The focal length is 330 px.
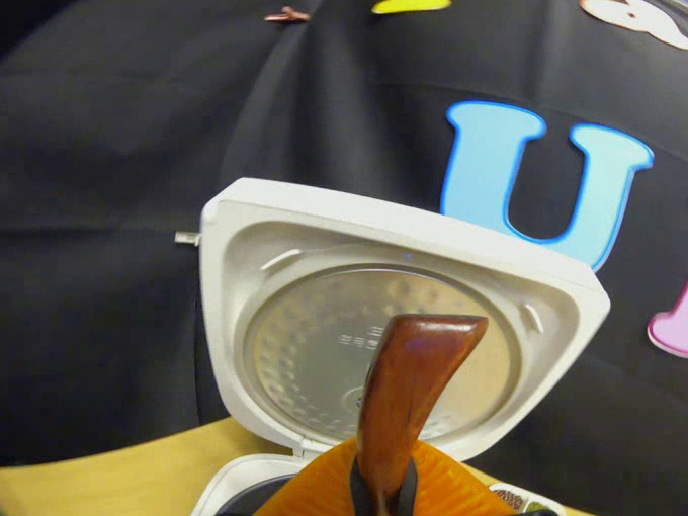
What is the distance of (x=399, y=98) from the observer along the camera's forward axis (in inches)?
18.11

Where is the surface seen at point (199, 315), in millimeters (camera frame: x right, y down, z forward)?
(-323, 133, 658)

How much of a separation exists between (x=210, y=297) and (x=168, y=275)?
603 millimetres

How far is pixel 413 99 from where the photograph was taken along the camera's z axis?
445 millimetres

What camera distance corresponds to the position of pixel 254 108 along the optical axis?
530mm

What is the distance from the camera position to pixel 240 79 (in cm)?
52.8

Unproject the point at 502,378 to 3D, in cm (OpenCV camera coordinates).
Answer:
(9.6, 8.2, 16.7)

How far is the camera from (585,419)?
0.351 metres

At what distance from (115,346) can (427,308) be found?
98.5cm

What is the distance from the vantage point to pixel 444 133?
17.25 inches

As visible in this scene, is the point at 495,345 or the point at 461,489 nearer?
the point at 461,489

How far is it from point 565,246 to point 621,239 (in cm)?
9.3

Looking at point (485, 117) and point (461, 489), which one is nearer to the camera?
point (461, 489)

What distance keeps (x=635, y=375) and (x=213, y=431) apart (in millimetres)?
629

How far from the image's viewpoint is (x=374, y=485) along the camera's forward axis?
8.0 centimetres

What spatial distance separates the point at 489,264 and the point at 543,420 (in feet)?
1.558

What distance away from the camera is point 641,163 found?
0.980 ft

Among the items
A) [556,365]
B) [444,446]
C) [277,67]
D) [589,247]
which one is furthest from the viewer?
[277,67]

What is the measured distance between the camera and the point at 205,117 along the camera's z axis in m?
0.567

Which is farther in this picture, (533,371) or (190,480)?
(190,480)

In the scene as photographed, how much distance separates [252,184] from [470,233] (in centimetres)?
11.2

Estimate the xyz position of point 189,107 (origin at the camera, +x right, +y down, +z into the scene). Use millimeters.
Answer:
(-346, -381, 577)

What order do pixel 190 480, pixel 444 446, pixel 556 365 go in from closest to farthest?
pixel 556 365, pixel 444 446, pixel 190 480
